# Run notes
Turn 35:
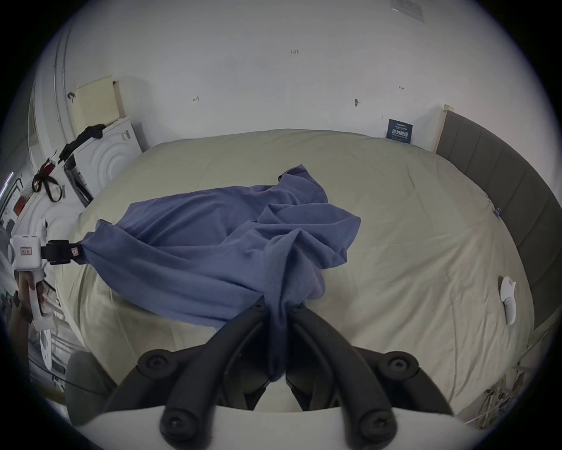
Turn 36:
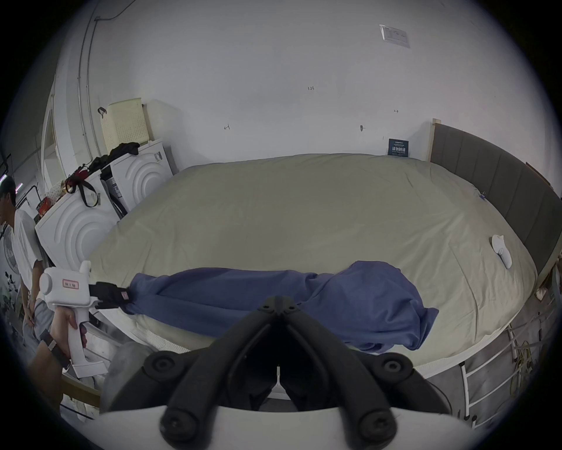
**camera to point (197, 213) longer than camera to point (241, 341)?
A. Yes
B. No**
A

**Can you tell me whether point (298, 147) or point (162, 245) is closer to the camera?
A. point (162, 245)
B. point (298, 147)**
A

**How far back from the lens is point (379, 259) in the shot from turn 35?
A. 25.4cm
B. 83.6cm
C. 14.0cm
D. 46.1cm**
A

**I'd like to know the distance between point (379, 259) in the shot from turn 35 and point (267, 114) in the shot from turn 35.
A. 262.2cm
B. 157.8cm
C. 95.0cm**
C

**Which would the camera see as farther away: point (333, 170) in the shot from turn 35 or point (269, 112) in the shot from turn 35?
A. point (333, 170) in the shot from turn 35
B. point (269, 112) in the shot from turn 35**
B

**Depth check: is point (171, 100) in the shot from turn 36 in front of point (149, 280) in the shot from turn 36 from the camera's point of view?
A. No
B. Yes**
A

